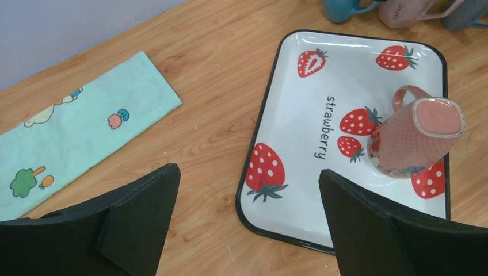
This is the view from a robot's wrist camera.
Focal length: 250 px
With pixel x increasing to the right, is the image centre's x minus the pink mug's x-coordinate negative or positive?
negative
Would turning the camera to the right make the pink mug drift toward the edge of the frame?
no
